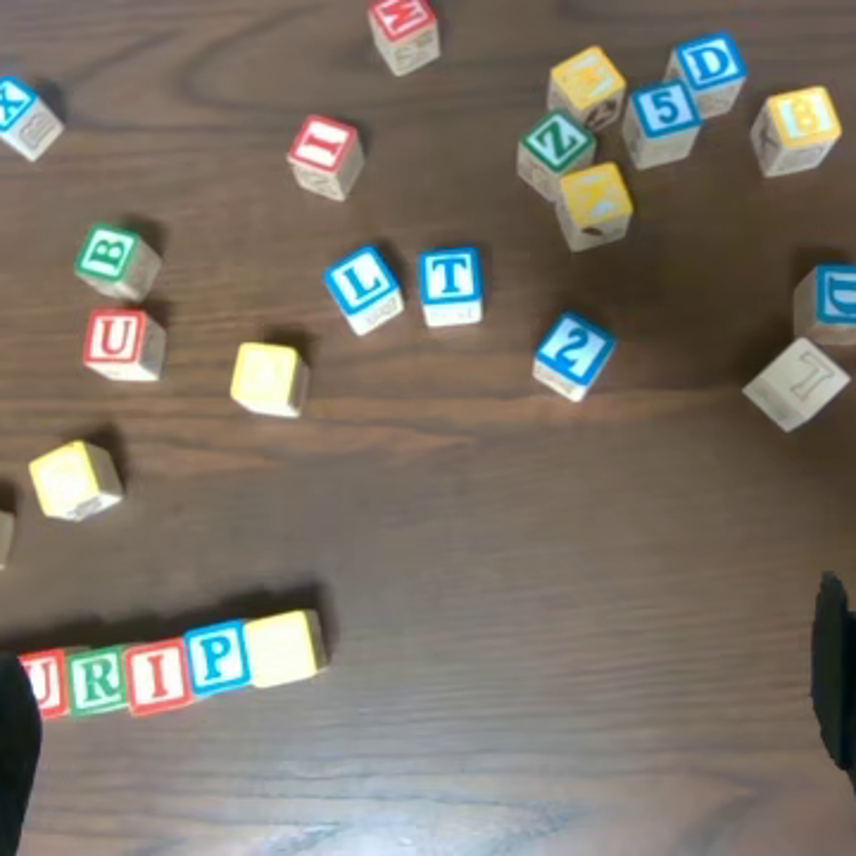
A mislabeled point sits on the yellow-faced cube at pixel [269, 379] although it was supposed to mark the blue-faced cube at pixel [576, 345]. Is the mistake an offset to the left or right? Left
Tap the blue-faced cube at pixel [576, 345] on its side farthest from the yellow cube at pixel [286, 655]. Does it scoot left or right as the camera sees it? Left
